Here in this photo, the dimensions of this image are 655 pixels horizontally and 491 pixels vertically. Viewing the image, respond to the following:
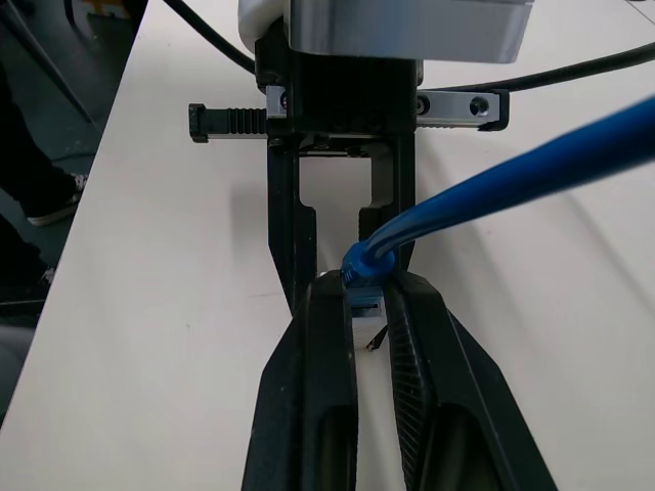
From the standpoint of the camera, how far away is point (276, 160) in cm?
12.3

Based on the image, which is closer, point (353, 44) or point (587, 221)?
point (353, 44)

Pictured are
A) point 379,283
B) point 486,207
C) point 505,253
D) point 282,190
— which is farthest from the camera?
point 505,253

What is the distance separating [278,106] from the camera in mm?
113

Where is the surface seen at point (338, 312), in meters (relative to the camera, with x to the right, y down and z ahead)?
(0.002, 0.012, 0.074)

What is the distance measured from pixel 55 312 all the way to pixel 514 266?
18.8cm

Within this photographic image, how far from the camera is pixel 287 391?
6.3 centimetres

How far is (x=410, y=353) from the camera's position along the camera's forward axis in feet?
0.224

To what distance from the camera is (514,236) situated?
0.599 feet

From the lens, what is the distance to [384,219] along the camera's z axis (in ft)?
0.439

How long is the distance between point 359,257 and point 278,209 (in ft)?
0.153

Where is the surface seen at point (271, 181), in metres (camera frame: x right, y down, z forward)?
(-0.017, -0.021, 0.124)

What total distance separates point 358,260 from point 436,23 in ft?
0.151

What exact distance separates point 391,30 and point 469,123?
0.230 feet

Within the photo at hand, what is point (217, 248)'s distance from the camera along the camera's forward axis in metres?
0.170

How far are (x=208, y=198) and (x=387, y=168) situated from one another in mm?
92

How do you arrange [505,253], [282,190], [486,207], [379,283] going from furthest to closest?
1. [505,253]
2. [282,190]
3. [379,283]
4. [486,207]

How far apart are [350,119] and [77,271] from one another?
0.131 m

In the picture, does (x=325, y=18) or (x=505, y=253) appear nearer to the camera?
(x=325, y=18)

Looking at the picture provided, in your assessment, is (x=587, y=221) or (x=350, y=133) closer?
(x=350, y=133)

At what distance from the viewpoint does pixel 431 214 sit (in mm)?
60

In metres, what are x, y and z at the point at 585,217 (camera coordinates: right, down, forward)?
(0.123, -0.015, 0.192)

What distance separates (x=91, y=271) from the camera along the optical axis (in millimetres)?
165
